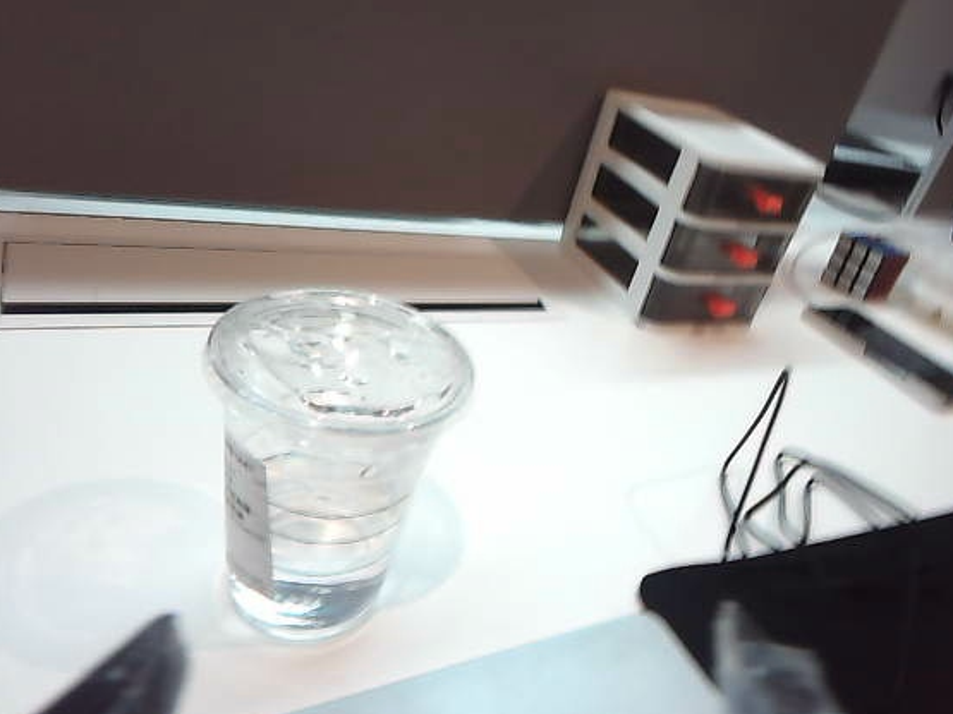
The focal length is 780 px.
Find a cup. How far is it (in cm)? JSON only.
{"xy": [339, 457], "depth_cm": 25.8}
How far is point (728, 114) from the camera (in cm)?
78.4
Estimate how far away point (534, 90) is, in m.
0.675
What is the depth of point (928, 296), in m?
0.866
